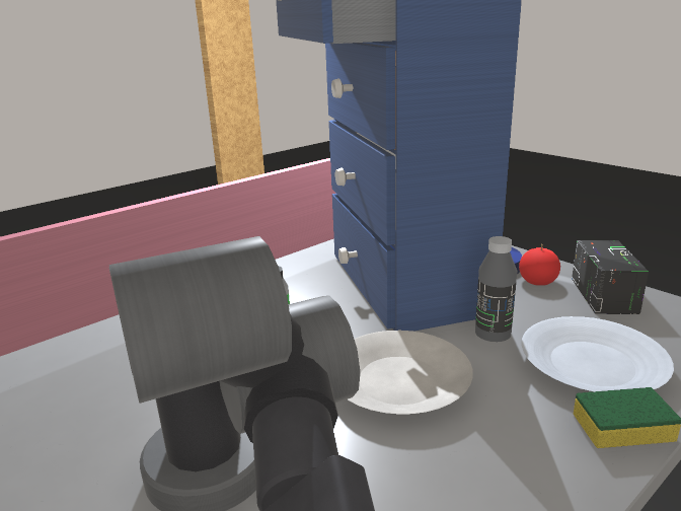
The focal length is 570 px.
camera to the box @ (609, 277) distance pls
Round it.
0.84 metres
What distance separates the bottle @ (496, 292) from the camera? Round it.
0.78 metres
How much farther from the camera is the point at (583, 287) than the point at (627, 356)? Round it.
0.17 metres
